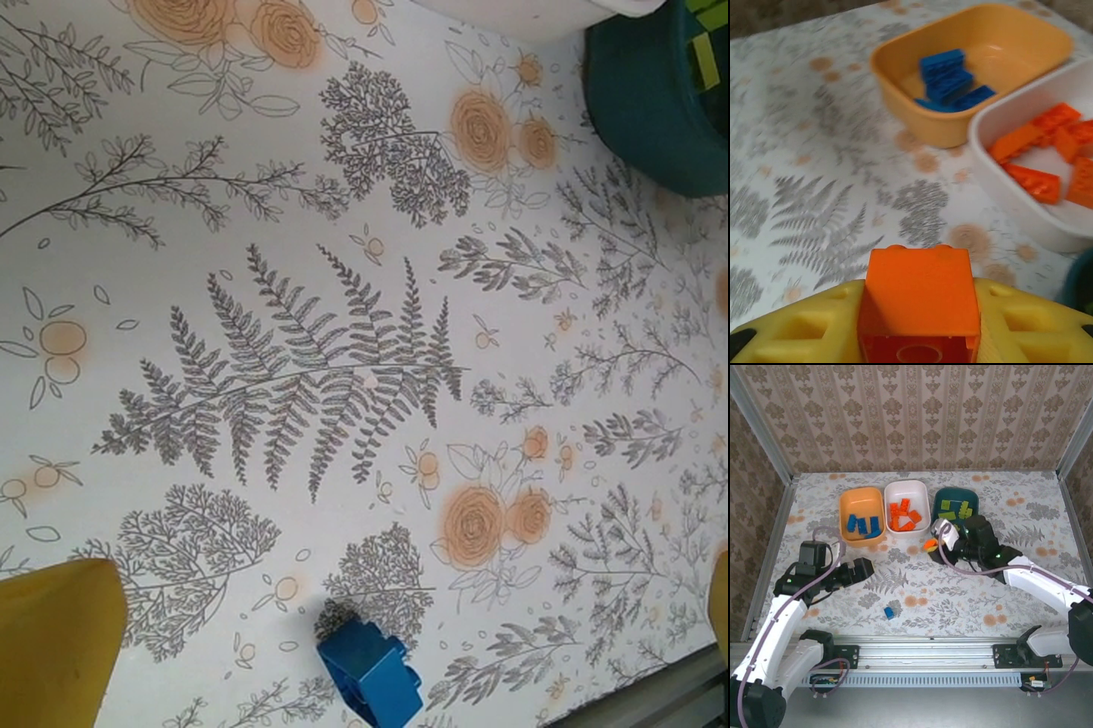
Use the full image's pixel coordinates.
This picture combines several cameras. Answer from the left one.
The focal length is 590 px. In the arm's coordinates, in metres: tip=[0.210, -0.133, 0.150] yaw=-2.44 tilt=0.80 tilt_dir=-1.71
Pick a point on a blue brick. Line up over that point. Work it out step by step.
Blue brick: at (370, 679)
Going straight down, the gripper lands at: (172, 484)
Gap right in the image ≈ 0.062 m
Gap up in the image ≈ -0.074 m
Image right, in the arm's axes = (cos(yaw), sin(yaw)) = (cos(-2.44), sin(-2.44)) = (-0.764, -0.645)
Image up, in the arm's axes = (-sin(yaw), cos(yaw)) = (0.645, -0.764)
Move = gap right × image right + gap up × image up = 0.062 × (-0.764, -0.645) + (-0.074) × (0.645, -0.764) = (-0.095, 0.017) m
New position = tip + move = (0.210, -0.133) + (-0.095, 0.017) = (0.115, -0.116) m
Distance to move = √((-0.095)² + 0.017²) = 0.097 m
Lined up before moving (within 0.02 m)? 0.097 ≥ 0.02, so no
